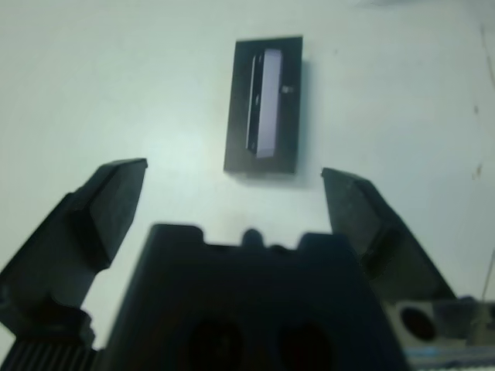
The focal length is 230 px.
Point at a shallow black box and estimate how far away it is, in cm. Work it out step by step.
Position in the image: (265, 94)
Opposite edges: (259, 173), (268, 39)
Span in the image = √((268 − 259)² + (173 − 39)²) = 134 px
True span ≈ 11.5 cm
Distance from the camera = focal length × true span / span in the image = 230 × 11.5 / 134 = 19.7 cm
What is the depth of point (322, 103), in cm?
19.8
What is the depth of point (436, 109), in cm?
17.8
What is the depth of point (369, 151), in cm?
18.5
